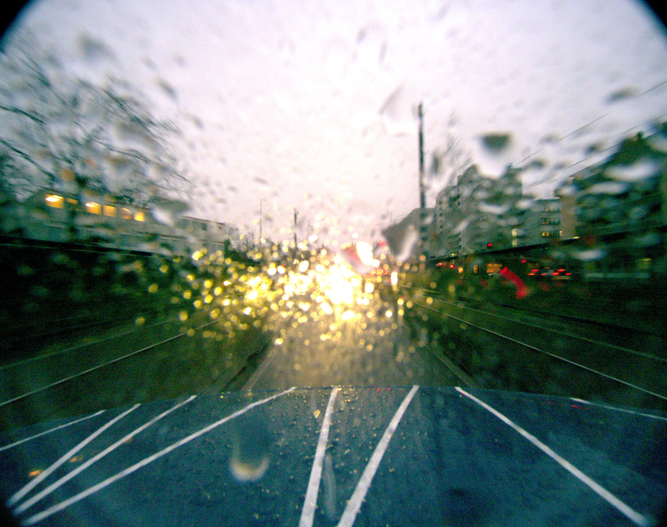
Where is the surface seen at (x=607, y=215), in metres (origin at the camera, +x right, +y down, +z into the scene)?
(38.22, -6.65, 32.73)

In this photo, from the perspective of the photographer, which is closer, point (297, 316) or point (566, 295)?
point (297, 316)

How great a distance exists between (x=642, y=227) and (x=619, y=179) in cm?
803

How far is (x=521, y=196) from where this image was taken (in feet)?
252

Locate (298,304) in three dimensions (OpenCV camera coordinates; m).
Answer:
(-1.56, 1.80, 10.51)

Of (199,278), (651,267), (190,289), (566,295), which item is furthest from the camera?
(651,267)

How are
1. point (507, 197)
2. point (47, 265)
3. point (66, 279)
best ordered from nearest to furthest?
point (47, 265), point (66, 279), point (507, 197)

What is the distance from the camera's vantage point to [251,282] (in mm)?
7490

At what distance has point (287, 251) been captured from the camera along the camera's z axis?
78721 millimetres

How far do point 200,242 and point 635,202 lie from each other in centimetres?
5516

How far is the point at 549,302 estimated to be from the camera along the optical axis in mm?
8602

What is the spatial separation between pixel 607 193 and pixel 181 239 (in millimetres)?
56533

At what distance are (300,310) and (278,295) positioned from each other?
1.10 meters

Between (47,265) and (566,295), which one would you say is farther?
(566,295)

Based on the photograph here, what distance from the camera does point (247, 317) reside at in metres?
6.56

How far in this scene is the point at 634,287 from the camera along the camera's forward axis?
1397cm

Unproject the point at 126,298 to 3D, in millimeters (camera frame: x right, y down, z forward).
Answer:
(-10304, 1739, 11919)

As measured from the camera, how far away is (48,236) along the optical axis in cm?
2053

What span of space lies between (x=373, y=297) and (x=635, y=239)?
3971 cm

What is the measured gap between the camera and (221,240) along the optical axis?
3481 centimetres

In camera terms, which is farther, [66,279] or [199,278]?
[66,279]

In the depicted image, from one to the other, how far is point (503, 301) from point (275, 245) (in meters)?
52.0

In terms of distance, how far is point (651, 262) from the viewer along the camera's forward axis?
93.4 feet
